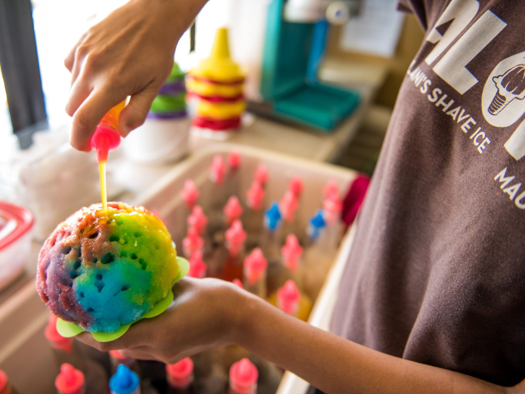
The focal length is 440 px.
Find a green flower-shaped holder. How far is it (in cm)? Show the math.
Location: (122, 330)
Endpoints: (65, 337), (189, 268)
Apparent span = √((189 − 65)² + (337 − 268)²) = 142 px
True span ≈ 12.3 cm
Distance = focal length × true span ÷ apparent span = 440 × 12.3 ÷ 142 = 38.1 cm
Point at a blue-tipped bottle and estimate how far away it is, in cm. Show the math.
Location: (271, 245)
Endpoints: (271, 202), (271, 292)
Apparent span = 292 − 202 = 90 px
True span ≈ 15.0 cm
Distance = focal length × true span ÷ apparent span = 440 × 15.0 ÷ 90 = 73.3 cm
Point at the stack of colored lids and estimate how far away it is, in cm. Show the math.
Location: (218, 87)
Endpoints: (217, 129), (218, 29)
Apparent span = √((218 − 217)² + (129 − 29)²) = 100 px
True span ≈ 22.0 cm
Distance = focal length × true span ÷ apparent span = 440 × 22.0 ÷ 100 = 96.8 cm
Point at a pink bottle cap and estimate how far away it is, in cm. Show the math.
Location: (288, 297)
Endpoints: (288, 313), (289, 279)
Apparent span = √((289 − 288)² + (313 − 279)²) = 34 px
True span ≈ 4.5 cm
Distance = focal length × true span ÷ apparent span = 440 × 4.5 ÷ 34 = 58.2 cm
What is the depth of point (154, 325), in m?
0.370
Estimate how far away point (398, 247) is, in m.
0.414
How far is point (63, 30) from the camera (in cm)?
88.5
